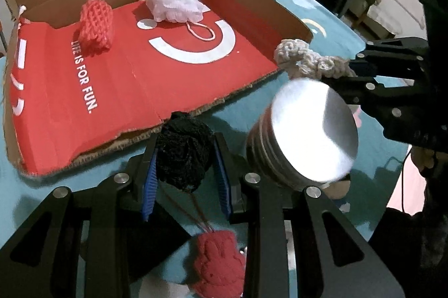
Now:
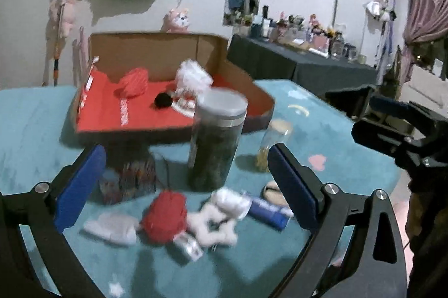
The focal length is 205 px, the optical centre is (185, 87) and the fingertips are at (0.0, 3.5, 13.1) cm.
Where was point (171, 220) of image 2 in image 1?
[234, 288]
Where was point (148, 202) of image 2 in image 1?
[184, 253]
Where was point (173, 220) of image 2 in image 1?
[237, 288]
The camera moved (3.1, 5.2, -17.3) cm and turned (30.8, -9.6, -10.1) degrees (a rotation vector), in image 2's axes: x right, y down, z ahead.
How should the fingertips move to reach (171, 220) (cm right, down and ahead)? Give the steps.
Match in image 1: (234, 288)
Lens distortion: too large to triangulate
Depth by eye ≈ 17.4 cm
Right of the camera ≈ -1.4 cm
Down from the camera ≈ 13.3 cm
From the fingertips = (right, down, depth) − fingertips = (-1.4, 13.3, 17.4) − (0.0, 3.5, 13.1) = (-1.4, 9.8, 4.3) cm
If I closed now, would that point be between the fingertips? no
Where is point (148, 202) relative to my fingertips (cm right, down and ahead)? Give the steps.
Match in image 1: (184, 253)
Lens distortion: too large to triangulate
Depth by eye ≈ 22.0 cm
Right of the camera ≈ -4.5 cm
Down from the camera ≈ 14.2 cm
From the fingertips = (right, down, depth) − fingertips = (-4.5, 14.2, 22.0) − (0.0, 3.5, 13.1) = (-4.5, 10.7, 8.9) cm
If I closed now, would that point be between the fingertips? no
